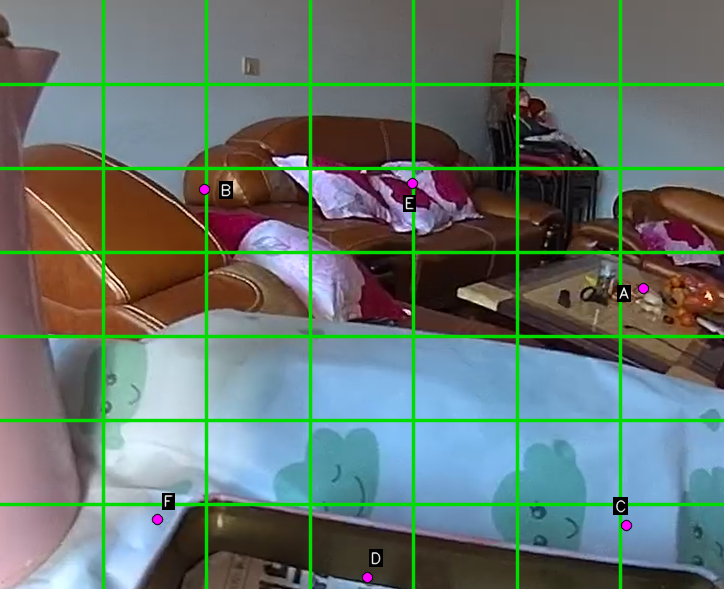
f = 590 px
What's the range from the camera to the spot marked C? 0.23 m.
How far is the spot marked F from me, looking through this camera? 0.22 m.
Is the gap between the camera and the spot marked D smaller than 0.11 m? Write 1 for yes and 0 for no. 0
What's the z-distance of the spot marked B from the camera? 2.43 m.
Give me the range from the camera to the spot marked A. 2.02 m.
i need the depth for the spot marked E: 2.89 m.
